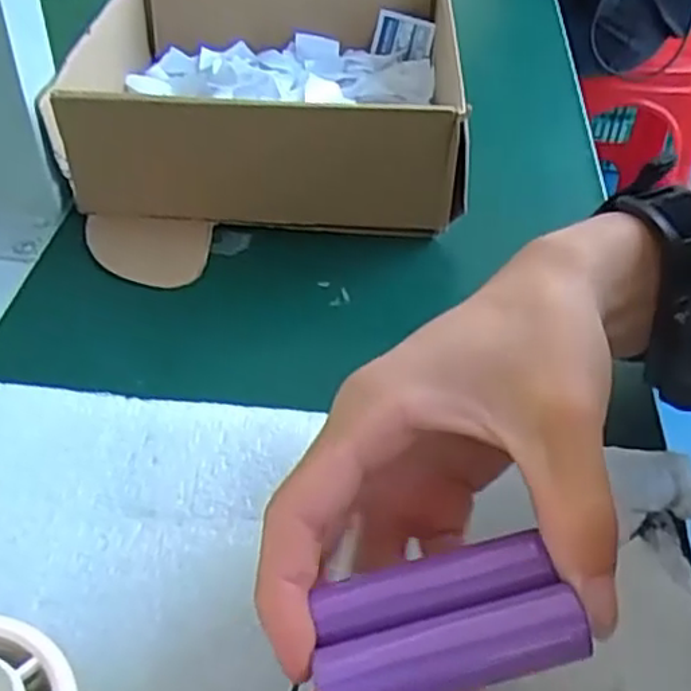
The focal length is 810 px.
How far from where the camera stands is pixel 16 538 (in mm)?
285

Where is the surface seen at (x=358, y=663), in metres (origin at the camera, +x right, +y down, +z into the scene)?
(0.003, 0.076, 0.194)

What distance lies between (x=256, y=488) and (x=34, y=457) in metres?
0.085

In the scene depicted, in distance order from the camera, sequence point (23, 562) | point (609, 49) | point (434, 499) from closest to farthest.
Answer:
point (434, 499) → point (23, 562) → point (609, 49)

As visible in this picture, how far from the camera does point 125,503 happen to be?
0.296m

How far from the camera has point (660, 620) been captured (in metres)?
0.266

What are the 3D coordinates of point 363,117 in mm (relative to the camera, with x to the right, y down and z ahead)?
(9, -109, 388)

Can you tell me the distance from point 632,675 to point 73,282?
30.0cm

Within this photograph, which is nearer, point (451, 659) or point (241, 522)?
point (451, 659)

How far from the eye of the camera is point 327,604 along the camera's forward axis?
205mm

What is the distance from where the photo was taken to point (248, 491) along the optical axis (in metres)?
0.300

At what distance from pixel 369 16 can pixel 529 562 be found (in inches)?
17.43

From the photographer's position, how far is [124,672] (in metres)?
0.249

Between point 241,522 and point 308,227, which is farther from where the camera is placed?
point 308,227

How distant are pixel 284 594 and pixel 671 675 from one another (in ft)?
0.438

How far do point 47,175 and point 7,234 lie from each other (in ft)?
0.121

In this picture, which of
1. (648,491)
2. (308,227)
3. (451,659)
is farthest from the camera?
(308,227)

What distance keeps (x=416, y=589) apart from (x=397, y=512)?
37 mm

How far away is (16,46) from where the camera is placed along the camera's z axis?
1.226 feet

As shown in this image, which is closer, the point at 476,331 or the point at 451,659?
the point at 451,659

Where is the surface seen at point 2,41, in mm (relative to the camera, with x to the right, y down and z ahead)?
(-154, -137, 367)

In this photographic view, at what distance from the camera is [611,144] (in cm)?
184.0

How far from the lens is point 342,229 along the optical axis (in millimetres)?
436
